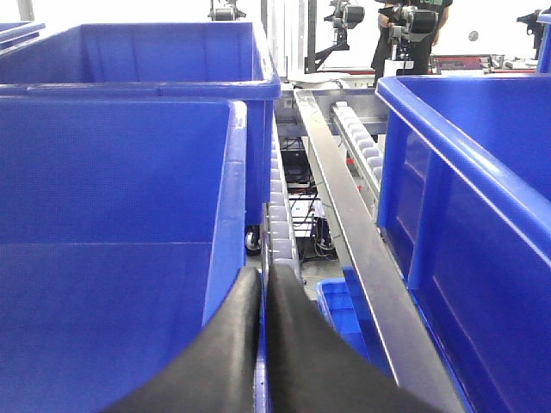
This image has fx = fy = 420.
Q1. Left/right offset of the large glossy deep-blue plastic bin located at (232, 171) with respect to the end effector? [inches] Reply in plain English.
A1. 0.8 inches left to line up with the large glossy deep-blue plastic bin located at (232, 171).

Q2. Project the fingertip-to-large glossy deep-blue plastic bin located at (232, 171) vector onto the approach axis: how long is it? [inches] Reply in plain English.
A2. 6.4 inches more.

